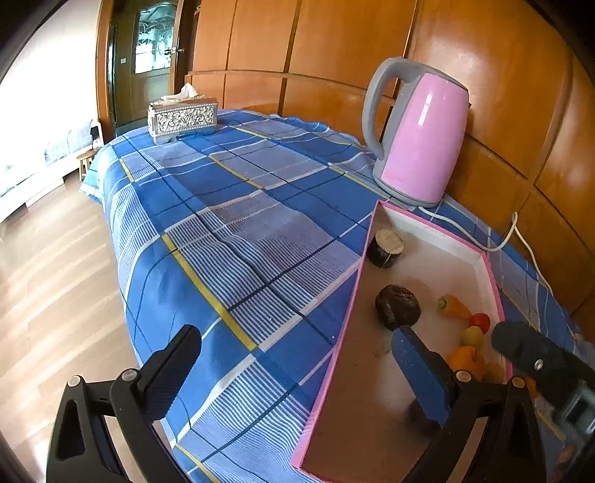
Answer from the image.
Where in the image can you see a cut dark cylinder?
[386, 248]
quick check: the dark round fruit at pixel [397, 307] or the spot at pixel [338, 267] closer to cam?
That's the dark round fruit at pixel [397, 307].
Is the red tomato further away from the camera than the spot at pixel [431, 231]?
No.
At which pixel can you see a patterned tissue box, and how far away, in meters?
[182, 118], 0.410 meters
